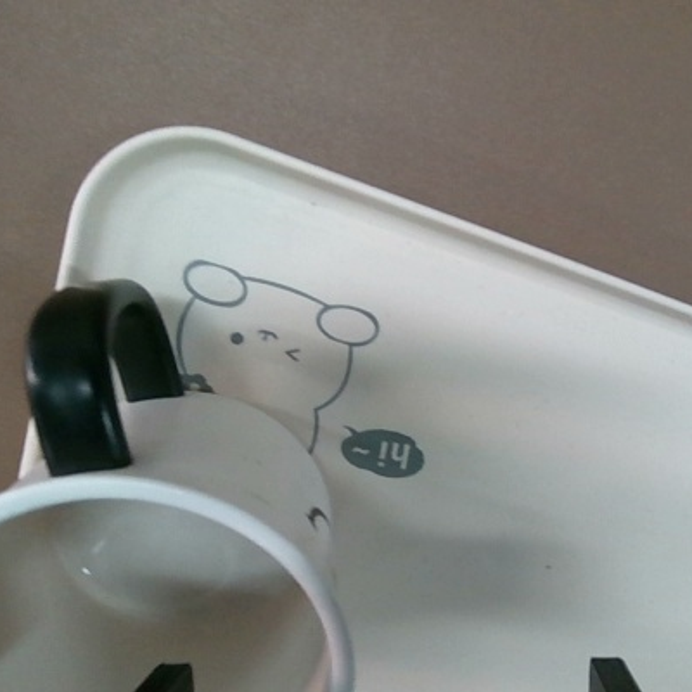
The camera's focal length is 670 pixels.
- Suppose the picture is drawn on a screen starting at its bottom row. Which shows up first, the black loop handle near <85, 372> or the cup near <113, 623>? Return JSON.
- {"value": "the cup"}
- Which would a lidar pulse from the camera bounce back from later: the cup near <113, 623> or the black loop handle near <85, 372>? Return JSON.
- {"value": "the cup"}
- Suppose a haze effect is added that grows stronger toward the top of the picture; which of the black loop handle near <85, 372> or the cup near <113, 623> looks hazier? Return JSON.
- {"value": "the black loop handle"}
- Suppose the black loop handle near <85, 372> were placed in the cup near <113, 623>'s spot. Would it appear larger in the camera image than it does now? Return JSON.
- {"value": "no"}
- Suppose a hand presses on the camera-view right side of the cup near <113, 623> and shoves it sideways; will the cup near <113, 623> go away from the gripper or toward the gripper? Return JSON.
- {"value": "away from the gripper"}
